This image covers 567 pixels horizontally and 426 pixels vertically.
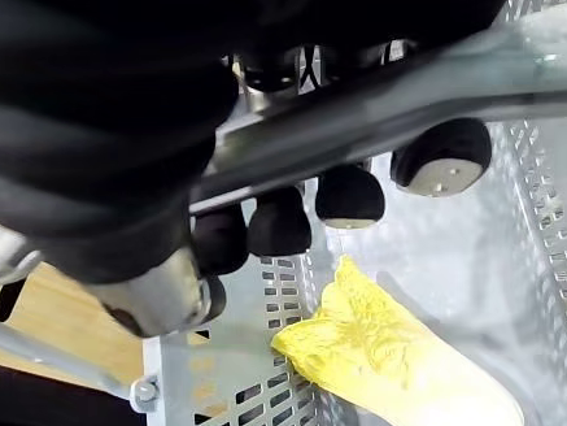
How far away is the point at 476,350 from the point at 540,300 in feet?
0.197

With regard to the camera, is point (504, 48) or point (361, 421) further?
point (361, 421)

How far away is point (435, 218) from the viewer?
34.1cm

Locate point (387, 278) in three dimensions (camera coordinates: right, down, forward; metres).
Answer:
(0.091, 0.058, 0.344)

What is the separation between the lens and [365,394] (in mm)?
292

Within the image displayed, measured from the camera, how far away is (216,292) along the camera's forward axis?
4.47 inches

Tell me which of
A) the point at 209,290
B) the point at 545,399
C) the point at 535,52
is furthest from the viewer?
the point at 545,399

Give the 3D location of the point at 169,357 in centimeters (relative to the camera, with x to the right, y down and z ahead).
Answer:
(-6.3, 7.9, 21.1)

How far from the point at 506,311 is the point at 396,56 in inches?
11.39

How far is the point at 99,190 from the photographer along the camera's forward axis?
2.16 inches

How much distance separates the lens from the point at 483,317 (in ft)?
1.027

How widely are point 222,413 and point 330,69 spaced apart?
8.63 inches

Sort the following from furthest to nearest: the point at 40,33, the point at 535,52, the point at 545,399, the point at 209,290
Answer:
the point at 545,399, the point at 209,290, the point at 535,52, the point at 40,33

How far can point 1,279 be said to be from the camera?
0.373 ft

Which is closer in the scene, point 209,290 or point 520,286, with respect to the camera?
point 209,290

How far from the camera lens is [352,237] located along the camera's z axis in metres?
0.359

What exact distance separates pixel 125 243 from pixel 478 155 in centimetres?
7.2

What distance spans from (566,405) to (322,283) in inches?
7.81

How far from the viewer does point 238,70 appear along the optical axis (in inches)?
3.86

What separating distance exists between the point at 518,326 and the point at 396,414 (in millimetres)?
117

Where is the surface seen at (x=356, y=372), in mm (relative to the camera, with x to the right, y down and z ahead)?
(55, 121, 297)

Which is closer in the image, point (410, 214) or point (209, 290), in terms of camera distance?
point (209, 290)

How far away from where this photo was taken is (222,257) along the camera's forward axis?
0.113m
